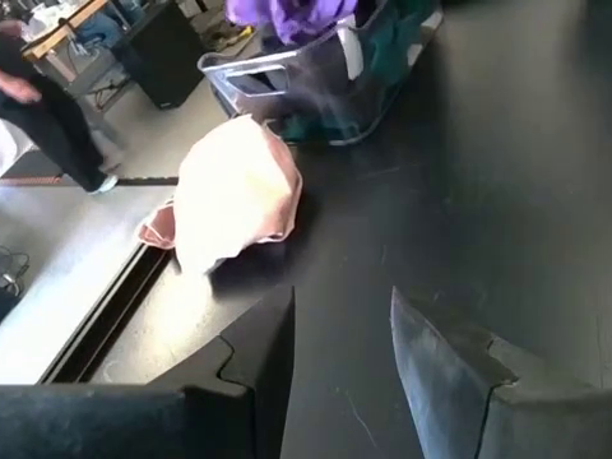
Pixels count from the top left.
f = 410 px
The offset in depth of point (182, 63) relative to point (574, 325) is 3.199 m.
The photo places point (310, 226) at a depth of 0.342 m.
Point (163, 343) is at a depth of 0.334 m.
Comparing how far point (362, 301) and point (400, 128) are from the camera, the nearer is point (362, 301).
Point (100, 58) lies at a distance from point (574, 325) of about 4.022 m.
